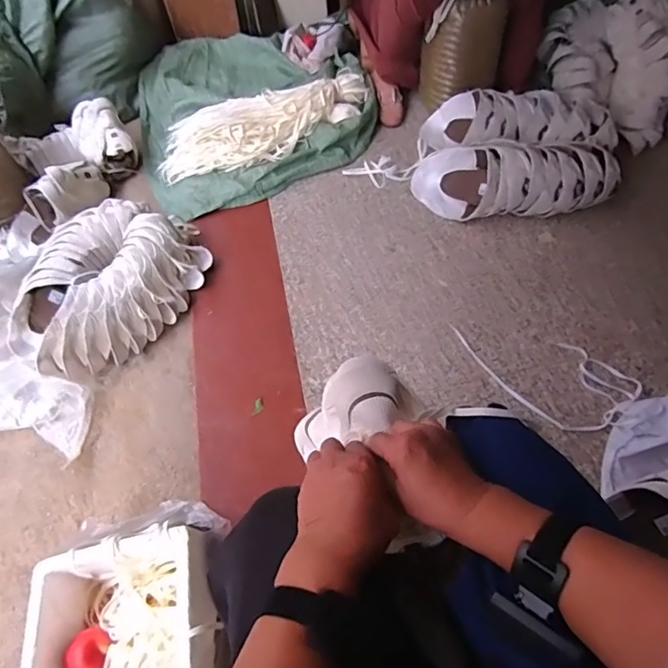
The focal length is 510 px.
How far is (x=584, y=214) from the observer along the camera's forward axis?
1206mm

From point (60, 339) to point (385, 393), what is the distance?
0.82m

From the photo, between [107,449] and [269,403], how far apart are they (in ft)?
1.11

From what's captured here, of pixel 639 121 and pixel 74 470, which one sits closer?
pixel 74 470

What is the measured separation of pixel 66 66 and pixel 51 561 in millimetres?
1375

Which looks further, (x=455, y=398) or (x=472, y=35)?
(x=472, y=35)

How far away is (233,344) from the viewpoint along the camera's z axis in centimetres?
108.8

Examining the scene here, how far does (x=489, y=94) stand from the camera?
1.26 m

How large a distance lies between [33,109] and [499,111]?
4.398ft

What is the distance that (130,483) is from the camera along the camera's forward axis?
98.0cm

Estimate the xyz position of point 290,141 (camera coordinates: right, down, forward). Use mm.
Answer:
(-120, -526, 1401)

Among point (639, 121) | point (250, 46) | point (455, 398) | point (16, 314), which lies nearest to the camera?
point (455, 398)

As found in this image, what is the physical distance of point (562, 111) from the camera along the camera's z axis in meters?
1.25

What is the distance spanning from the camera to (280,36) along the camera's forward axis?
1.63 meters

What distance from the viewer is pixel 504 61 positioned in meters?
1.36

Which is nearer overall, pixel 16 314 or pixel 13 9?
pixel 16 314

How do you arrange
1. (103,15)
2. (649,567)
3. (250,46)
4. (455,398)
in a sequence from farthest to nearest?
(250,46) > (103,15) > (455,398) > (649,567)

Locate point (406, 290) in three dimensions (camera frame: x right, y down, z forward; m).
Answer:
(0.161, -0.098, 1.147)

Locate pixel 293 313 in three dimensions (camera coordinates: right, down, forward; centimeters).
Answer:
(-8.9, -4.4, 112.4)

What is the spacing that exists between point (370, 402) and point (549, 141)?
1.01 m

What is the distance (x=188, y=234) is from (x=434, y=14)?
0.80 meters

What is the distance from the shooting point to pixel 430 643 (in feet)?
1.68

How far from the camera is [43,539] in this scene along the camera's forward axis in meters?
0.98
